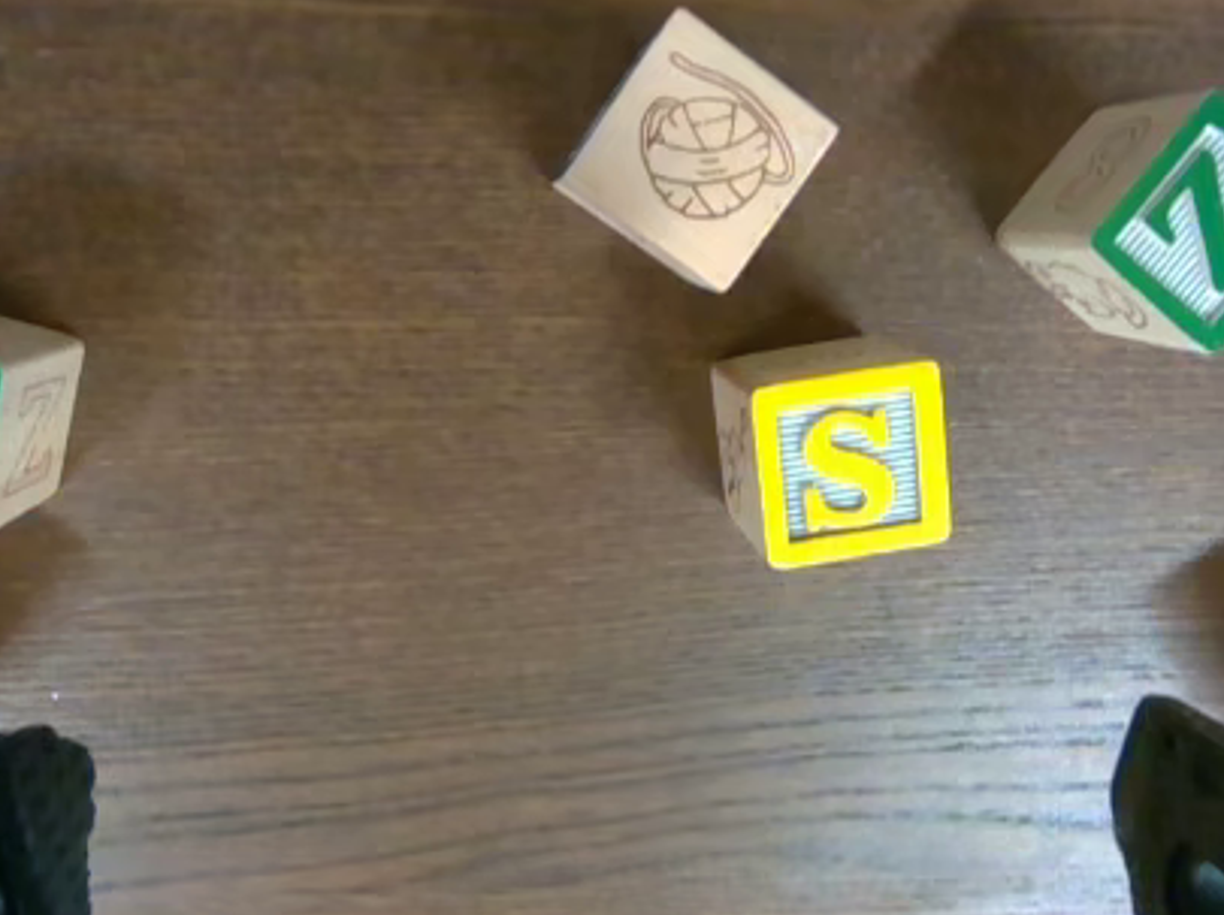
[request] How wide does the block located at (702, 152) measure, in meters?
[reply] Maybe 0.030 m.
